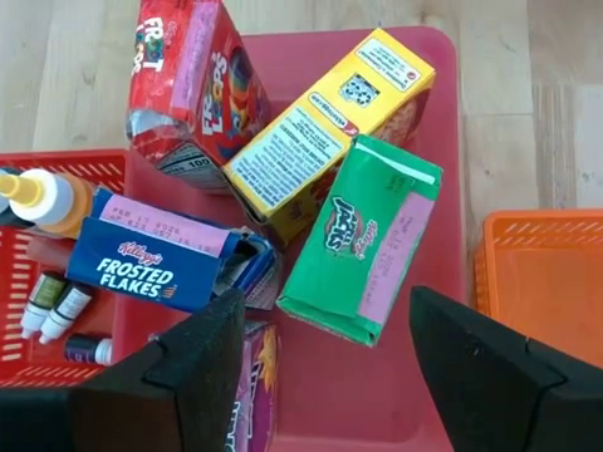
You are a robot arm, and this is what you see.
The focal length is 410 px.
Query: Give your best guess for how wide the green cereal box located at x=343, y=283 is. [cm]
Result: 4.0 centimetres
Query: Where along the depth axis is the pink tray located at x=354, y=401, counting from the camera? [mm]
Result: 260 millimetres
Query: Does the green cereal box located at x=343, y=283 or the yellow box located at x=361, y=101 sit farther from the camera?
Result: The yellow box
